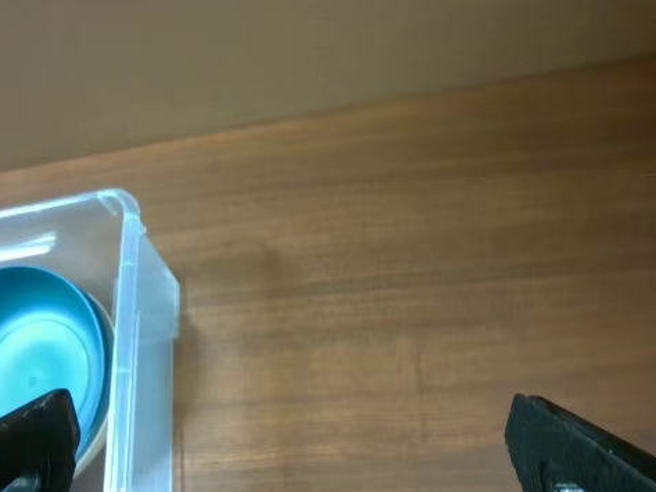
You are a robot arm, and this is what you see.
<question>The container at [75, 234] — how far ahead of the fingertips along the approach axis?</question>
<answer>Something like 28.1 centimetres.</answer>
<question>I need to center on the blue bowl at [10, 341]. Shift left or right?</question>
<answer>My answer: left.</answer>
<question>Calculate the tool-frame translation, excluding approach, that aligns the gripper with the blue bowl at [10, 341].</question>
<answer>In the gripper's own frame, pointing the fingers straight at the blue bowl at [10, 341] calls for a shift of 28.4 centimetres to the left and 18.8 centimetres down.</answer>
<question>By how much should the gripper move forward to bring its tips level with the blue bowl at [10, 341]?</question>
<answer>Roughly 27.9 centimetres.</answer>
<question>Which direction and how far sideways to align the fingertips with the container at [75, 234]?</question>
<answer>19.8 centimetres to the left to line up with the container at [75, 234].</answer>
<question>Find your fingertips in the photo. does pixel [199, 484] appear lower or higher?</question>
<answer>Pixel [199, 484] is lower in the photo.</answer>
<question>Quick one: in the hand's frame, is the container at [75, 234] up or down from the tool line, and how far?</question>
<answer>The up/down offset of the container at [75, 234] from the tool axis, in gripper coordinates, is 7.8 centimetres down.</answer>
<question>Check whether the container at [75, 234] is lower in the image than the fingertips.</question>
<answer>No.</answer>
